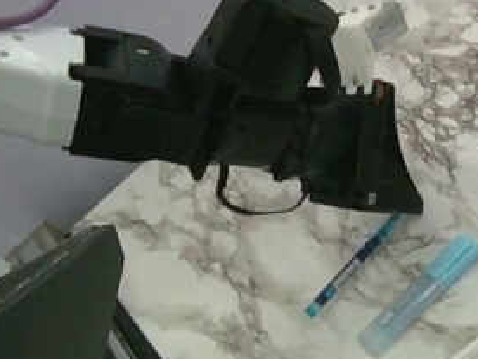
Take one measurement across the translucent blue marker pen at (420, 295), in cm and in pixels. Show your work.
Physical span ≈ 11.9 cm
Endpoints: (365, 350), (476, 240)
Span in pixels = sqrt((476 - 365)^2 + (350 - 240)^2) = 156 px
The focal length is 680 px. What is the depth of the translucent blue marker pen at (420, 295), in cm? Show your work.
Distance from the camera = focal length * physical span / span in pixels = 680 * 11.9 / 156 = 51.9 cm
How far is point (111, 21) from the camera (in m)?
0.768
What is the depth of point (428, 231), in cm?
57.1
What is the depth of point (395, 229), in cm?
58.7
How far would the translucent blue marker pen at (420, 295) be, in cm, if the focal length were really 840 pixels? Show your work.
Distance from the camera = focal length * physical span / span in pixels = 840 * 11.9 / 156 = 64.1 cm
